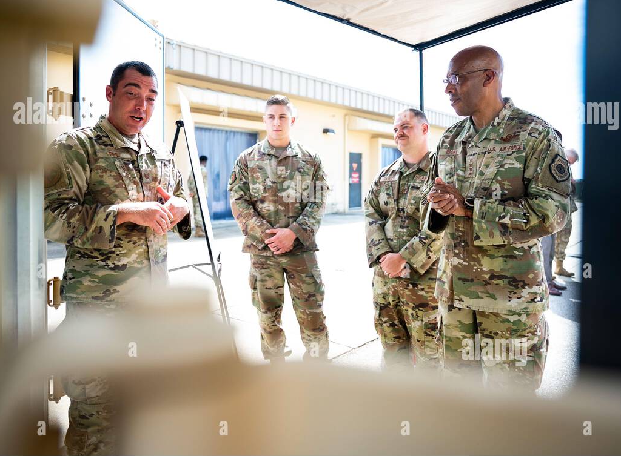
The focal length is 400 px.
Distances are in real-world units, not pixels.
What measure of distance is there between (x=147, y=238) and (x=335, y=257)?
563 cm

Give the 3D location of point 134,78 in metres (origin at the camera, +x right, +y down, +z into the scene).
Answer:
(-0.80, -0.68, 1.82)

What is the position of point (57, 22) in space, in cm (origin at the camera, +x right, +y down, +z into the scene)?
(-111, -91, 177)

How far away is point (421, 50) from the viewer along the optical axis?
319 centimetres

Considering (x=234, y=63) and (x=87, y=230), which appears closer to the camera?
(x=87, y=230)

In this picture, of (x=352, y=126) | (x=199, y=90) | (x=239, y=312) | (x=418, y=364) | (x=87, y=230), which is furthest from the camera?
(x=352, y=126)

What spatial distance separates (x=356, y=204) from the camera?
656 inches

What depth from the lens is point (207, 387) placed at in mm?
2494

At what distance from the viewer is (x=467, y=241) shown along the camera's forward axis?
6.20ft

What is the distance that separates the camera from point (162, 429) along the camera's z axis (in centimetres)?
208

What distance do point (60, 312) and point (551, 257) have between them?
532cm

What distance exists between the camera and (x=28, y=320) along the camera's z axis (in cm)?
172

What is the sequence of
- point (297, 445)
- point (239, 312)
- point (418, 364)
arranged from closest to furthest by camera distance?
1. point (297, 445)
2. point (418, 364)
3. point (239, 312)

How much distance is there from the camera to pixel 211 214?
1163 cm

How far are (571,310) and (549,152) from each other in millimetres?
3181

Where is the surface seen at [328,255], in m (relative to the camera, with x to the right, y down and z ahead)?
(0.34, 0.51, 7.55)

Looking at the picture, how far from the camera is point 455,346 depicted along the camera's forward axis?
6.20 ft

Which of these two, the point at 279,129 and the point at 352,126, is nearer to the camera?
the point at 279,129

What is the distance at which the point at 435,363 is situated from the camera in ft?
7.87

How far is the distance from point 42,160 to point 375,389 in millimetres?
2179

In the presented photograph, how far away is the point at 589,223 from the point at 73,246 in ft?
7.45

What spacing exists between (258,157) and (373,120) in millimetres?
14424

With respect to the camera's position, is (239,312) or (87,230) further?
(239,312)
